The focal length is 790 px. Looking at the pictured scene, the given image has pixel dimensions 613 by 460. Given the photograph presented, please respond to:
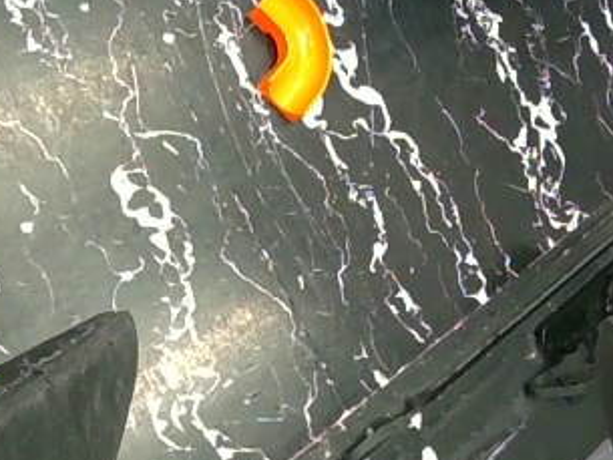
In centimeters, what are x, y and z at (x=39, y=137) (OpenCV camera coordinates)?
(-14.0, -4.9, 42.9)

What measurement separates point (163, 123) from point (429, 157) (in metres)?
0.19

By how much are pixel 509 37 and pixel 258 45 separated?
220mm

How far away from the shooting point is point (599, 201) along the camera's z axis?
639 millimetres

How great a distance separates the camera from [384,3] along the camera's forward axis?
0.55m

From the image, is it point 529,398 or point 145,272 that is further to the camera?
point 529,398

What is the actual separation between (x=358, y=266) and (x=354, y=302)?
0.02 meters

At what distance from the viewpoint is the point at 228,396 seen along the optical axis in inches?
18.34

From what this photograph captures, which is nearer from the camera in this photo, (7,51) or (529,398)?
(7,51)

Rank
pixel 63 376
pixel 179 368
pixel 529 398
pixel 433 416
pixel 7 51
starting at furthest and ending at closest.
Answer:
pixel 529 398 > pixel 433 416 > pixel 179 368 > pixel 7 51 > pixel 63 376

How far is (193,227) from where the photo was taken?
0.47 metres

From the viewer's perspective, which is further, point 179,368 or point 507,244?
point 507,244

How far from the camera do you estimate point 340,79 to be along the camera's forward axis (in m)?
0.52

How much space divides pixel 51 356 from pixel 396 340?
425mm

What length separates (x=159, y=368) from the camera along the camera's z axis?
448mm

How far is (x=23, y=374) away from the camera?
0.362 ft

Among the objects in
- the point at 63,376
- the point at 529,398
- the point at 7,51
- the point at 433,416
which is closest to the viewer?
the point at 63,376

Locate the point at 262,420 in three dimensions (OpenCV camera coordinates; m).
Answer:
(-0.026, 0.115, 0.475)

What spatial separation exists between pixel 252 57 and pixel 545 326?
30.0 centimetres

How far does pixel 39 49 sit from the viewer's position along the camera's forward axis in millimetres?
432

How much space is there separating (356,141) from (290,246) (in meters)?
0.09

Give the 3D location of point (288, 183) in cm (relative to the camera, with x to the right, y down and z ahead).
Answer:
(-1.0, -2.9, 49.8)

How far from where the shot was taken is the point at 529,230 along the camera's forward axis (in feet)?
1.96
